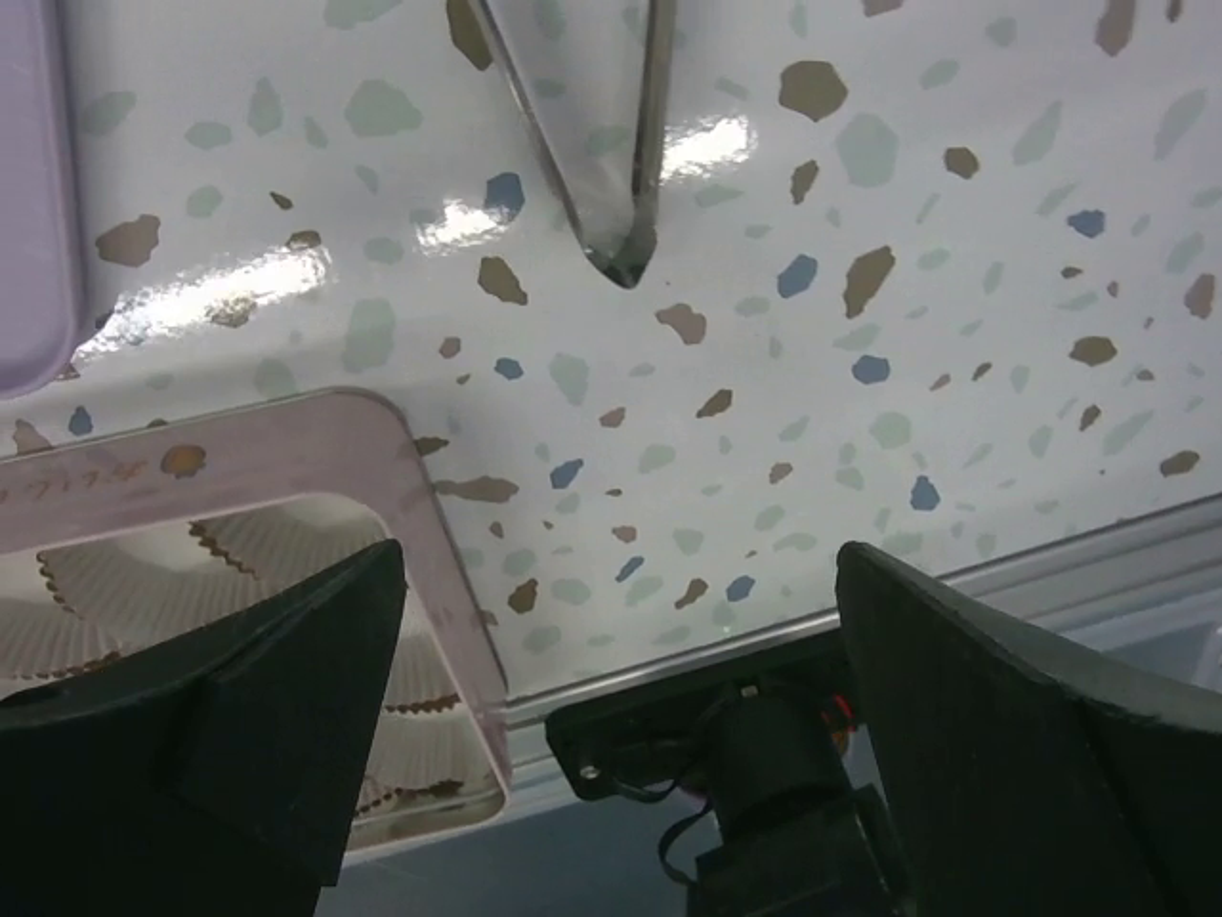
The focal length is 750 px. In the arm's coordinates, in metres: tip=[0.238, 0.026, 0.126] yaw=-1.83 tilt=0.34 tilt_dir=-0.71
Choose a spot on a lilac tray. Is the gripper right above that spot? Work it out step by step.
Lilac tray: pixel (44, 319)
Going straight down, the gripper lands at: (566, 328)
Offset right in the picture ≈ -0.153 m
Offset up in the picture ≈ 0.015 m
Picture right, in the arm's axes = (cos(yaw), sin(yaw)) = (cos(-1.83), sin(-1.83)) = (-0.256, -0.967)
Picture up, in the arm's axes = (-sin(yaw), cos(yaw)) = (0.967, -0.256)
Move = offset right × picture right + offset up × picture up = -0.153 × (-0.256, -0.967) + 0.015 × (0.967, -0.256) = (0.054, 0.144) m
New position = tip + move = (0.238, 0.026) + (0.054, 0.144) = (0.292, 0.170) m
Length of the move = √(0.054² + 0.144²) = 0.154 m
Lined up (within 0.02 m)? 0.154 ≥ 0.02, so no
